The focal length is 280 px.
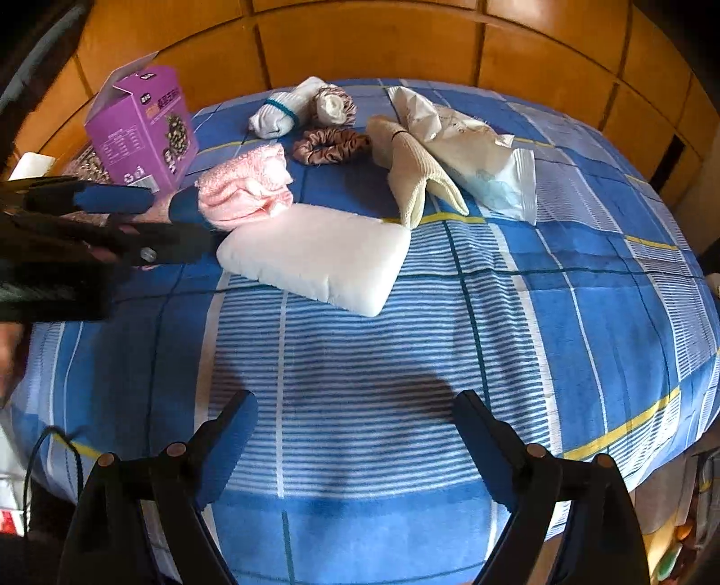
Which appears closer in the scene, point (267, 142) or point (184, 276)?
point (184, 276)

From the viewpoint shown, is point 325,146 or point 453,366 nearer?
point 453,366

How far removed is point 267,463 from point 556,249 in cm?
21.9

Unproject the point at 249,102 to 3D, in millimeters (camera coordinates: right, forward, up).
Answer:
(-164, 315, 332)

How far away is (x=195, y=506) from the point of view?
50 mm

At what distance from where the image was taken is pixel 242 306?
141mm

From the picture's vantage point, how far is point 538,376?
0.115 metres

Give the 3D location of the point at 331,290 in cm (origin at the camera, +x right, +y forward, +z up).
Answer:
(-1.0, 12.5, 1.1)

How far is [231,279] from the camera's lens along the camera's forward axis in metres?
0.150

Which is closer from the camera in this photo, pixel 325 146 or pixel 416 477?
pixel 416 477

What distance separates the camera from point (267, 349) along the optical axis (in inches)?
5.08

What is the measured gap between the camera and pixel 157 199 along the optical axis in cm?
19.9

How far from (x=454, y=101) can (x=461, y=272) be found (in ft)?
1.048

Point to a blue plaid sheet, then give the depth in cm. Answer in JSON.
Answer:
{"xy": [585, 288], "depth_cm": 13.7}

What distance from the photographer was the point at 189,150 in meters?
0.224

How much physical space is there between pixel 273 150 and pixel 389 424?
153mm

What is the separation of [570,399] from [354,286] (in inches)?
5.04

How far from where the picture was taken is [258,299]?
14.3 centimetres
